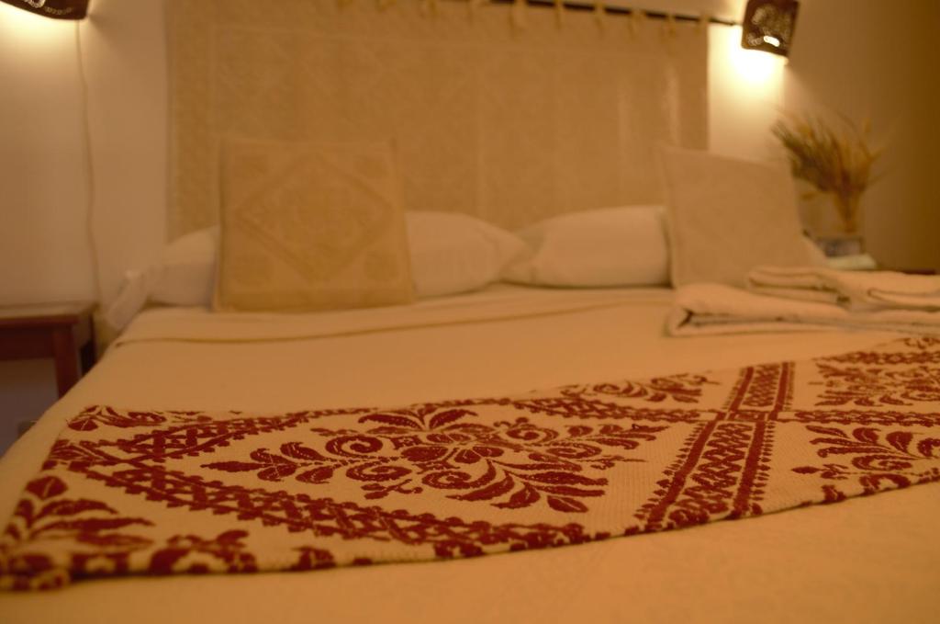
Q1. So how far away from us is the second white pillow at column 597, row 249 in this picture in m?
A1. 2.40 m.

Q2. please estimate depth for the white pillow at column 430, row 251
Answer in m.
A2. 2.27 m.

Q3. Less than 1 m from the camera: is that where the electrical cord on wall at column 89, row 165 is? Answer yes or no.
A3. No.

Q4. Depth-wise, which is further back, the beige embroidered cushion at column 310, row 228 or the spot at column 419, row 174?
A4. The spot at column 419, row 174.

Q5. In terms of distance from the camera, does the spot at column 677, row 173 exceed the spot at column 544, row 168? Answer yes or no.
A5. No.

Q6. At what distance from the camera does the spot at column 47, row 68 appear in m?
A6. 2.40 m.

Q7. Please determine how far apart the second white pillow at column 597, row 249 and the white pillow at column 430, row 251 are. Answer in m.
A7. 0.40 m.

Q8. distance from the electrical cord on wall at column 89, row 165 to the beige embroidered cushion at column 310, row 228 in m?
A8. 0.67 m.

